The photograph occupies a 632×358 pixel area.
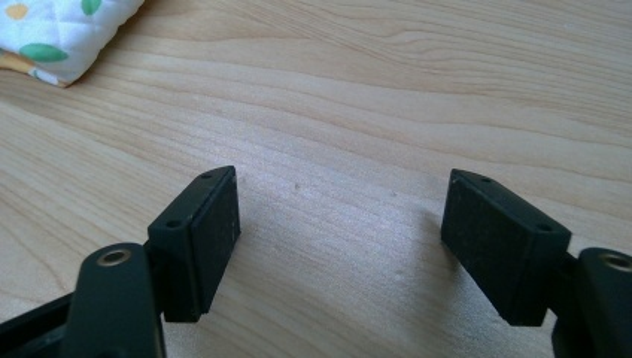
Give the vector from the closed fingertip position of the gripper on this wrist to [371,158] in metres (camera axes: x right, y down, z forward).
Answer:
(0.012, -0.016, 0.004)

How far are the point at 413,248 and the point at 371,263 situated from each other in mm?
14

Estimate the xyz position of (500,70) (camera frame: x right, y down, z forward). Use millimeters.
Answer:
(79, -46, 136)

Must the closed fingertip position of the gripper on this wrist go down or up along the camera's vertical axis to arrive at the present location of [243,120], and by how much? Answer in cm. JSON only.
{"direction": "up", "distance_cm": 3.1}

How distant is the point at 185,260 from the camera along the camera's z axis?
0.209ft

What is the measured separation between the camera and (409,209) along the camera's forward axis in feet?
0.352

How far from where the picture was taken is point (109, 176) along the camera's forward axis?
0.371ft

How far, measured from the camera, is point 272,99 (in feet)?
0.423

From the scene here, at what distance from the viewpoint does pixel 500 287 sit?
0.068m

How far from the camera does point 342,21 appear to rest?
0.494 feet

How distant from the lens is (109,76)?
135 millimetres

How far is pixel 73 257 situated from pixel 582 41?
0.218m

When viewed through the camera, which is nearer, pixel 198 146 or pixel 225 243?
pixel 225 243

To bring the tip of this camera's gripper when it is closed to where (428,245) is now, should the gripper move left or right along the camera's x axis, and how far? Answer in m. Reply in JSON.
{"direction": "right", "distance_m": 0.027}

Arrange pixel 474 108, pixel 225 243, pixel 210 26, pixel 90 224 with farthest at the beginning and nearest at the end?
pixel 210 26 > pixel 474 108 > pixel 90 224 > pixel 225 243

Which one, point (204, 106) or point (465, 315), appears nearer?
point (465, 315)

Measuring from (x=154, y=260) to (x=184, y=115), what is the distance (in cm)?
7.6

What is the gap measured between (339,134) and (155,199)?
6.8cm

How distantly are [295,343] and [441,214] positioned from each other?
0.061 meters

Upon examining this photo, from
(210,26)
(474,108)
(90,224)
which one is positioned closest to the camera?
(90,224)

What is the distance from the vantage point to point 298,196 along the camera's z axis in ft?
0.360

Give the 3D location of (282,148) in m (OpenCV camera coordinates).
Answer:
(-0.012, -0.011, 0.118)

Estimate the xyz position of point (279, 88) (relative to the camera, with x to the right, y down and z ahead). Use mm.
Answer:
(-14, -37, 132)

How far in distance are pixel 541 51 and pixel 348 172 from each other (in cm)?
10.7

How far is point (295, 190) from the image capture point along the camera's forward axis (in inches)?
4.35

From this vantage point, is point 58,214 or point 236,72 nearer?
point 58,214

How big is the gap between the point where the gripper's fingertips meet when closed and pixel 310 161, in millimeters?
18
